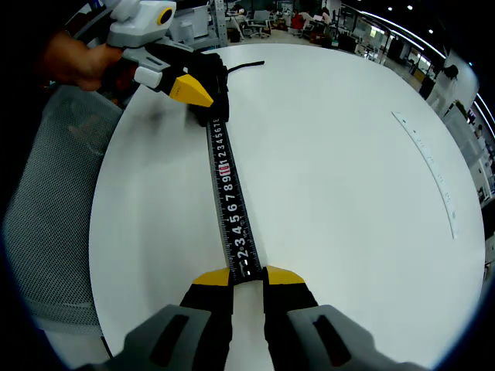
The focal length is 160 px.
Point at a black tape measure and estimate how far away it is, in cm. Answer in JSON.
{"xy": [240, 247], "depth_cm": 11.6}
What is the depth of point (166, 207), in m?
0.152
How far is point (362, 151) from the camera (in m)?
0.174
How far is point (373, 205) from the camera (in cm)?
14.3
